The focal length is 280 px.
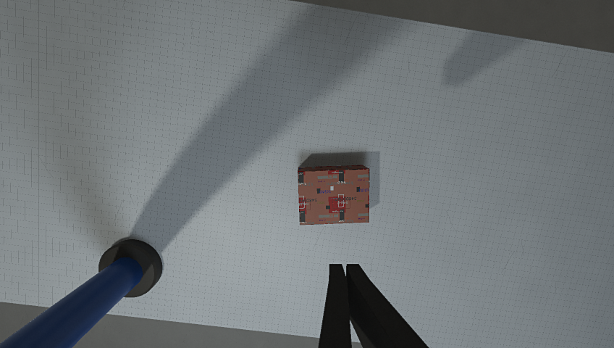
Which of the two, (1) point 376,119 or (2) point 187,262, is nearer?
(1) point 376,119

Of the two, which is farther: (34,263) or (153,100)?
(34,263)

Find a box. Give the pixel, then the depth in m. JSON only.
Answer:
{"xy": [333, 194], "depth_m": 0.387}

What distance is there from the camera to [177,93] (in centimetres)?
40.7

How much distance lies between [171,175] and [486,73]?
0.500 metres

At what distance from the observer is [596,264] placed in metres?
0.462

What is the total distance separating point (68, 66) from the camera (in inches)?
15.69

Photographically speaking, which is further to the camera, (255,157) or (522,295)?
(522,295)

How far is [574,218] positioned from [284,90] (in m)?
0.510

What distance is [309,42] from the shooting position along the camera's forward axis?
40.0 centimetres

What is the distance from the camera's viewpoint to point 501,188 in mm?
439

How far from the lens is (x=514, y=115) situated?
0.422 meters

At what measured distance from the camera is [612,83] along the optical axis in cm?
41.8

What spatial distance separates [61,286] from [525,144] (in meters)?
0.774

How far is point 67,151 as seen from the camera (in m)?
0.417

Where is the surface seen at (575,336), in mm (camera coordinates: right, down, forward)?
(468, 284, 481)

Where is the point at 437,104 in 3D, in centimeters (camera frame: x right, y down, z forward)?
(19.8, -10.5, 41.7)

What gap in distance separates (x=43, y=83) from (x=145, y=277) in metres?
0.321
